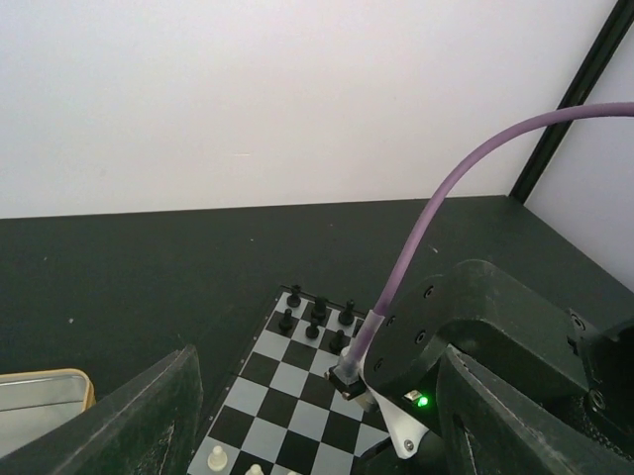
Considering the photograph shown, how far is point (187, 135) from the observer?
0.558 m

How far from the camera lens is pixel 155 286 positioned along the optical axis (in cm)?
47.4

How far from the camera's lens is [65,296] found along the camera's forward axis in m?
0.440

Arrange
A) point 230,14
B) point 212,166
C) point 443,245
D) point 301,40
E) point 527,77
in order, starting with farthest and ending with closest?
point 527,77 → point 443,245 → point 212,166 → point 301,40 → point 230,14

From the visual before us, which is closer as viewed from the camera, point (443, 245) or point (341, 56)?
point (341, 56)

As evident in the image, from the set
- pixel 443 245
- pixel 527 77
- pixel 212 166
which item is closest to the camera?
pixel 212 166

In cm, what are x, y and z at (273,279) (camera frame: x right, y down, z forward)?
(-5.9, 5.3, 51.8)

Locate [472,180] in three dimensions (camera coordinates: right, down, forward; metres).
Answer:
(0.326, -0.126, 0.823)

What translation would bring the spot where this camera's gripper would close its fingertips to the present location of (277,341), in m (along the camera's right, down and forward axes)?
(-0.045, 0.078, 0.328)

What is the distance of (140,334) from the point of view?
1.366 ft

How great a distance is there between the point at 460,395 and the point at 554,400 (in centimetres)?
7.7

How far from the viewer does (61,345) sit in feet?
1.282

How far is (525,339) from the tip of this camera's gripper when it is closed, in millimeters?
76

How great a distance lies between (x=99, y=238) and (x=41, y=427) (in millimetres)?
262

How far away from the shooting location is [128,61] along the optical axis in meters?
0.474

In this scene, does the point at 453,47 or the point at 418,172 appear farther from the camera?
the point at 418,172

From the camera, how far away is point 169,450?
0.264 feet

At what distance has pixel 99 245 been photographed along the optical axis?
0.513 m

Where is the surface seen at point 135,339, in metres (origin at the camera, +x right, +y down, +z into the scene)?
(-0.195, 0.107, 0.411)

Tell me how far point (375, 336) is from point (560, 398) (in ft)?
0.263

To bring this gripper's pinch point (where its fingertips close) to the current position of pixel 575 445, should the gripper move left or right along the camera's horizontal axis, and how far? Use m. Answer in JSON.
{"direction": "right", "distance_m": 0.035}

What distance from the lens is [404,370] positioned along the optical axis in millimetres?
142

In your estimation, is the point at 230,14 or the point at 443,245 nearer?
the point at 230,14

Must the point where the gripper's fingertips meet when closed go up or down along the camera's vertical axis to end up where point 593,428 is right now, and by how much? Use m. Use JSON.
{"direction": "down", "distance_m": 0.028}

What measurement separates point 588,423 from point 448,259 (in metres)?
0.516

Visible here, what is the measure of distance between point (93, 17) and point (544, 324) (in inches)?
20.87

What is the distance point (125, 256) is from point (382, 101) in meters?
0.452
